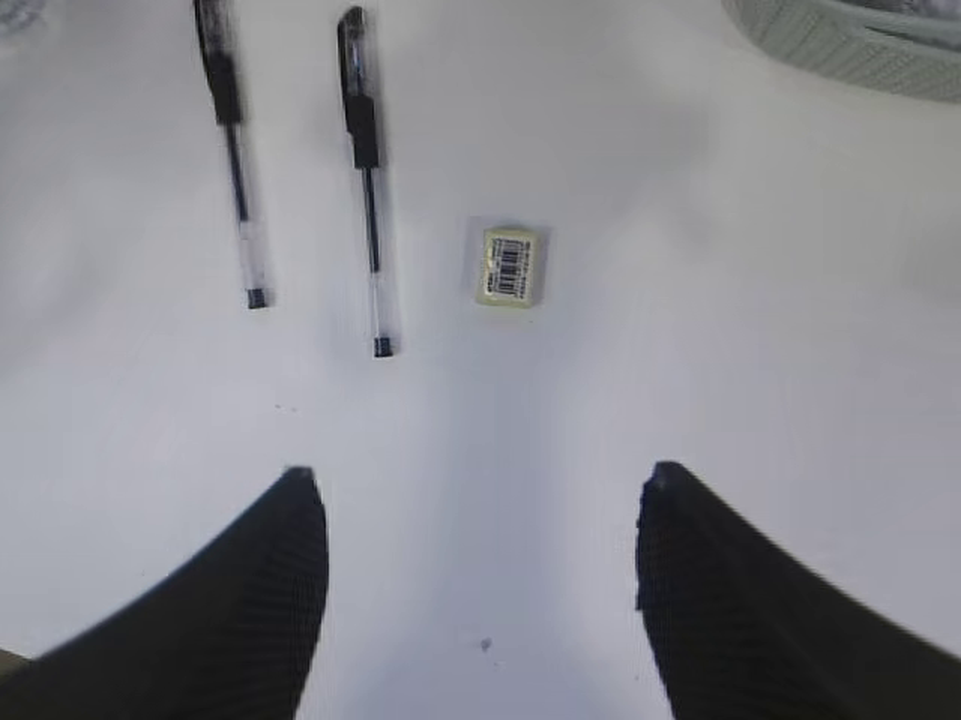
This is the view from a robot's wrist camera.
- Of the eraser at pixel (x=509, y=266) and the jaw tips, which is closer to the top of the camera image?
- the eraser at pixel (x=509, y=266)
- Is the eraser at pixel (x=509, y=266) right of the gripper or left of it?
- right
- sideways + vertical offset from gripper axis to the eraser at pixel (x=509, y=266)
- right: 0.017 m, then down: 0.028 m
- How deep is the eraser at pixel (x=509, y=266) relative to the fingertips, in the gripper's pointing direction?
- around 0.188 m
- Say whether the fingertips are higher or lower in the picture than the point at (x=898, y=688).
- higher
